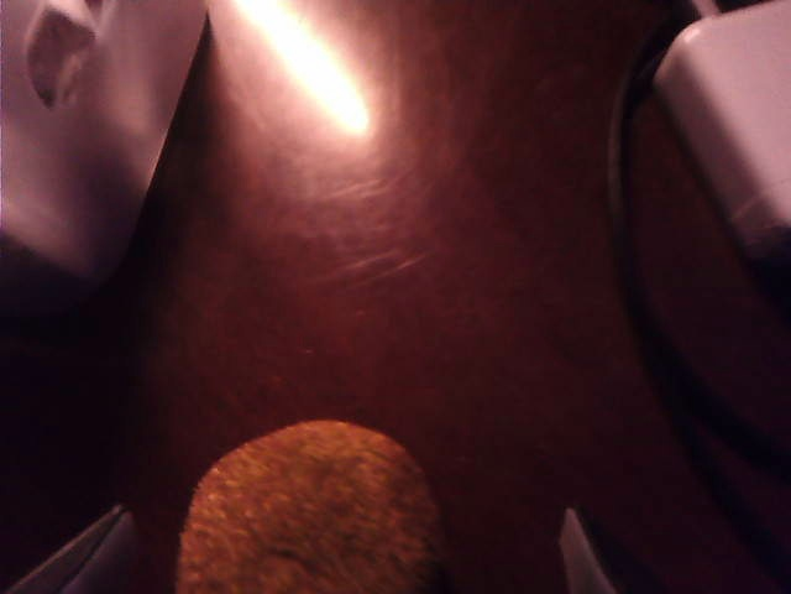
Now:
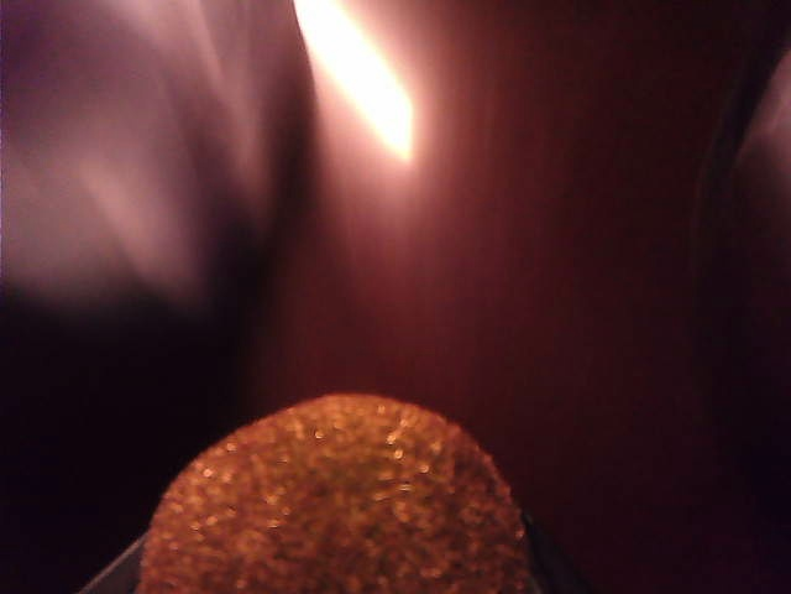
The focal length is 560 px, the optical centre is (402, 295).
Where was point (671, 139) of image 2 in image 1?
[583, 89]
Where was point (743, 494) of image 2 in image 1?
[657, 444]
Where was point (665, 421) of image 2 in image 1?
[578, 375]
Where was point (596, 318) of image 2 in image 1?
[508, 275]
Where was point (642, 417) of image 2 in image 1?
[555, 373]
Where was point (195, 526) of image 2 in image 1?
on the gripper
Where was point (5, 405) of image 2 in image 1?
out of view
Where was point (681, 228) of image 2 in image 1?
[593, 180]
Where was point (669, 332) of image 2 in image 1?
[581, 285]
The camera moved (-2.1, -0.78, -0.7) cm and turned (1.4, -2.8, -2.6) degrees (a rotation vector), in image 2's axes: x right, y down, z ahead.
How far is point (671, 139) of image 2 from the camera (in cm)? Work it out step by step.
Match in image 1: (583, 89)
Lens distortion: small
Corrected for the turn = (583, 89) rotated by (-1.4, 2.8, 2.6) degrees = (621, 110)
Shift in x = 621 - 671 = -50 px
Pixels from centre = 621 - 402 = 219 px
Depth = (focal length × move right - pixels from centre × move ahead) / shift = (560 × (-2.1) - 219 × (-0.7)) / (-50) = (-1176 - (-153.3)) / (-50) = -1022.7 / (-50) = 20.5 cm
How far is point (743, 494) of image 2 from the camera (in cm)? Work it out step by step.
Match in image 1: (657, 444)
Lens distortion: small
Corrected for the turn = (657, 444) rotated by (-1.4, 2.8, 2.6) degrees = (685, 475)
Shift in x = 685 - 743 = -58 px
Pixels from centre = 685 - 402 = 283 px
Depth = (focal length × move right - pixels from centre × move ahead) / shift = (560 × (-2.1) - 283 × (-0.7)) / (-58) = (-1176 - (-198.1)) / (-58) = -977.9 / (-58) = 16.9 cm
